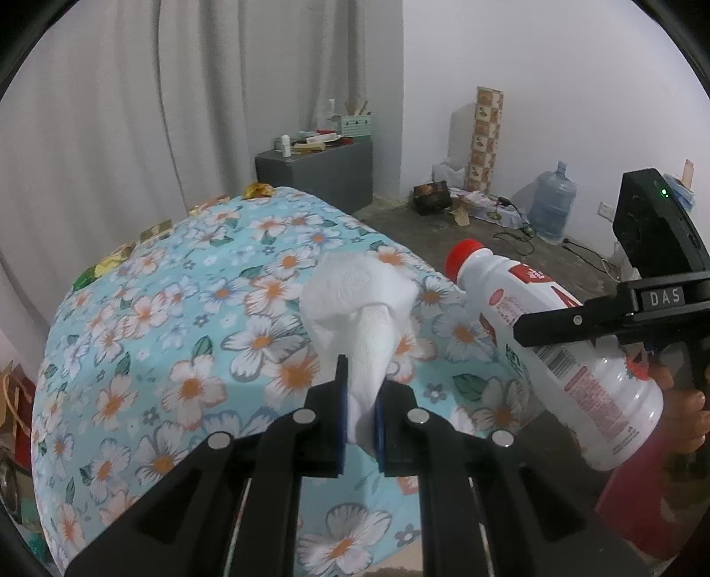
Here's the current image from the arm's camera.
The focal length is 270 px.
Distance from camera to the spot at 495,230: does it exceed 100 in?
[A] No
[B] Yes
[A] No
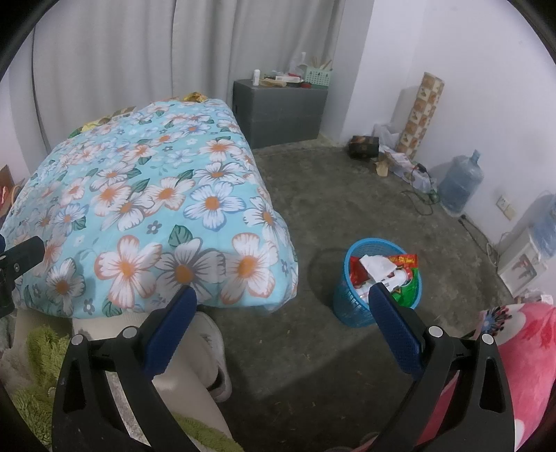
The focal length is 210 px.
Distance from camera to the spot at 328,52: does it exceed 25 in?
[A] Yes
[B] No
[A] Yes
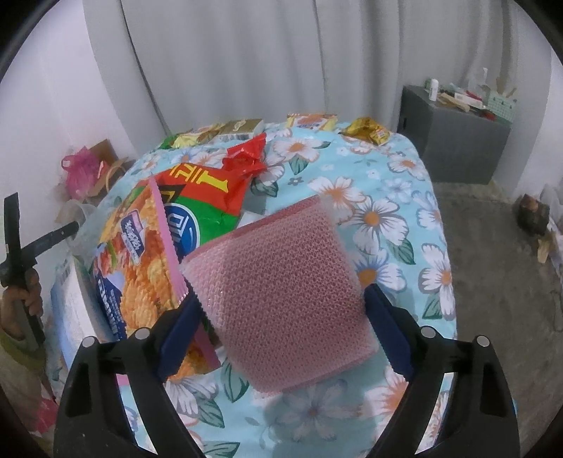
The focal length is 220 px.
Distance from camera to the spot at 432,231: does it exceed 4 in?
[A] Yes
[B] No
[A] Yes
